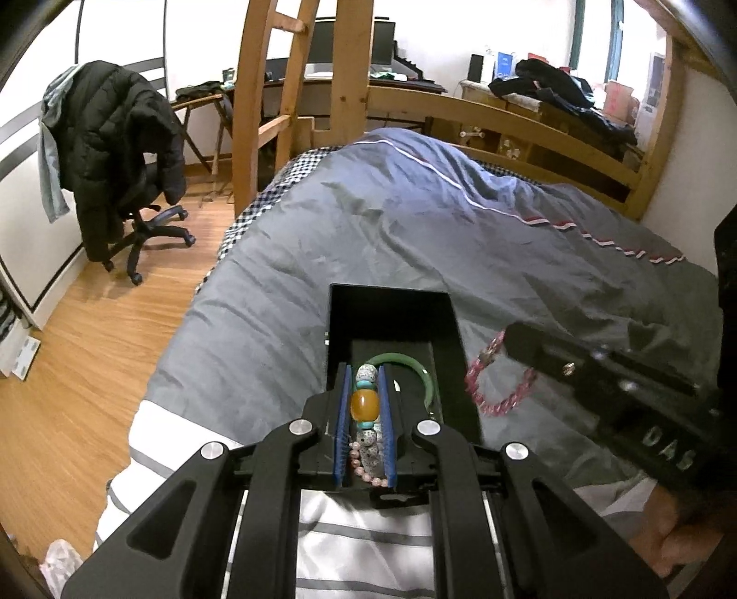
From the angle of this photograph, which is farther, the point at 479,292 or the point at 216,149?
the point at 216,149

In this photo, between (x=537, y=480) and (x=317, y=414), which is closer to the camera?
(x=537, y=480)

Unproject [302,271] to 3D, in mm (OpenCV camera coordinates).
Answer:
(-68, -38, 302)

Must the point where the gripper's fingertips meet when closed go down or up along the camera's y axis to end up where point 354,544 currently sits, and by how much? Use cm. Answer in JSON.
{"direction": "down", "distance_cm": 14.4}

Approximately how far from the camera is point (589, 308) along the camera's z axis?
33.3 centimetres

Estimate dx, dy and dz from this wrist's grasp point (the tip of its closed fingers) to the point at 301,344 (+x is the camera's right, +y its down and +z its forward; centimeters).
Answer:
(-6.0, 0.1, 13.3)

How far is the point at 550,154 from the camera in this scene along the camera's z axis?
0.70 m

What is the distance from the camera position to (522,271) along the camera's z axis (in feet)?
1.22

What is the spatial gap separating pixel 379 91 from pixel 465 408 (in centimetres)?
75.9

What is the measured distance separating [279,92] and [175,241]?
114.8 centimetres

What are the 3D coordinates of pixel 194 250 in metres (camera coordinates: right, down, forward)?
(-0.868, -0.286, 1.236)

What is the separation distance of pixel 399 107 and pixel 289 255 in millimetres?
603

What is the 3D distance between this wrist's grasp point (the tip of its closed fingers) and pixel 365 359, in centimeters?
15.7

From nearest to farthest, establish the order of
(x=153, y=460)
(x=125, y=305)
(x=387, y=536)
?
1. (x=153, y=460)
2. (x=387, y=536)
3. (x=125, y=305)

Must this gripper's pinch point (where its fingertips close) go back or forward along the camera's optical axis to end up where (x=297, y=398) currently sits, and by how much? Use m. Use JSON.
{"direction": "forward", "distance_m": 0.101}

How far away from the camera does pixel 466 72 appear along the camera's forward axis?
130.6 cm

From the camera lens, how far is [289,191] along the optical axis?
36.3cm

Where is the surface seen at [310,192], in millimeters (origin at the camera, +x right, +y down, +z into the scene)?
(-74, -152, 353)

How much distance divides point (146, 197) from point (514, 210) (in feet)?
4.44

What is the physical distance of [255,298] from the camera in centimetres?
26.6

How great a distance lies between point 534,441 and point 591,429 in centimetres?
9.9

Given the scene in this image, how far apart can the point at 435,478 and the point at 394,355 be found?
8.73 inches

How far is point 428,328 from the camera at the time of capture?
30.0 centimetres

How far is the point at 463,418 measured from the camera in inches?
8.51

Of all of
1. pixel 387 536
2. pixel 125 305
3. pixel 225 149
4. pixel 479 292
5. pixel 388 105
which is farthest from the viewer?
pixel 225 149

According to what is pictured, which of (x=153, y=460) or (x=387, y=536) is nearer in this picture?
(x=153, y=460)

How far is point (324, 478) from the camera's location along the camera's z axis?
6.4 cm
